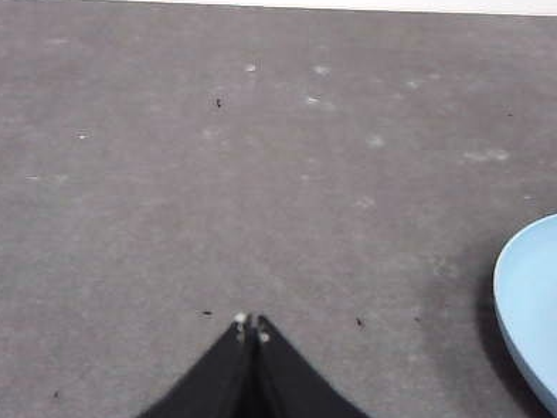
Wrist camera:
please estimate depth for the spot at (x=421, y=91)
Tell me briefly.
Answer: That's 566 mm.
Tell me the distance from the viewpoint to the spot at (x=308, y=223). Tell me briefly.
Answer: The camera is 381 mm from the spot at (x=308, y=223).
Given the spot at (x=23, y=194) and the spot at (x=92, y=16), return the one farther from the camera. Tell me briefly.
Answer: The spot at (x=92, y=16) is the more distant one.
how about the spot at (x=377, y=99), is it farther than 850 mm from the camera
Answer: no
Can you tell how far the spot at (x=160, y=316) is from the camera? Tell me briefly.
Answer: About 305 mm.
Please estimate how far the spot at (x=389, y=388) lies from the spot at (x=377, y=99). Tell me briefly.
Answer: Roughly 317 mm in a straight line.
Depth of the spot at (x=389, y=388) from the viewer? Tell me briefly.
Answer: That's 280 mm.
